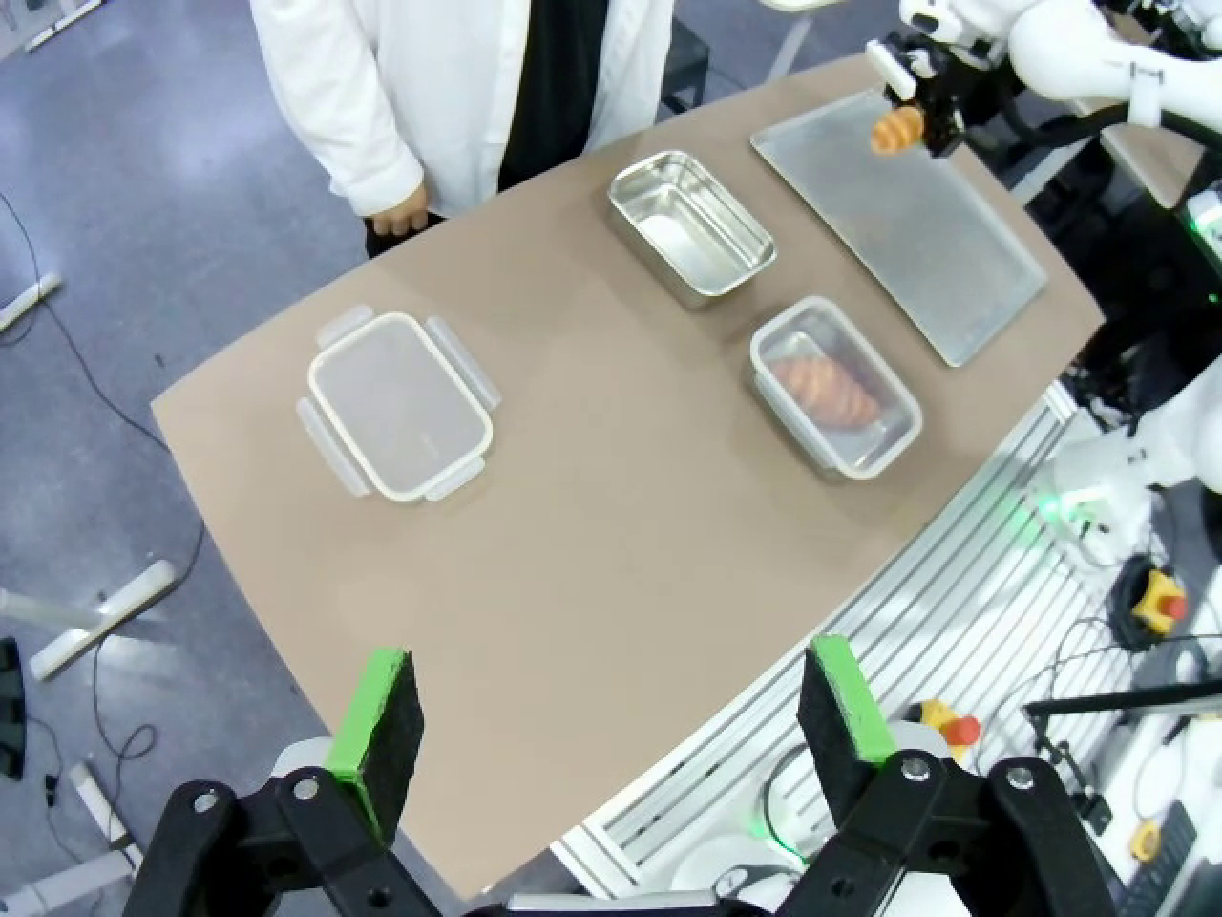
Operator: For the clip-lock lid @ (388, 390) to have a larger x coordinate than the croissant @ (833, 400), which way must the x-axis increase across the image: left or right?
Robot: left
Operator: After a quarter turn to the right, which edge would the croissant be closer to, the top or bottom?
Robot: bottom
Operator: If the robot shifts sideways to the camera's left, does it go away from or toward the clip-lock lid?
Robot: toward
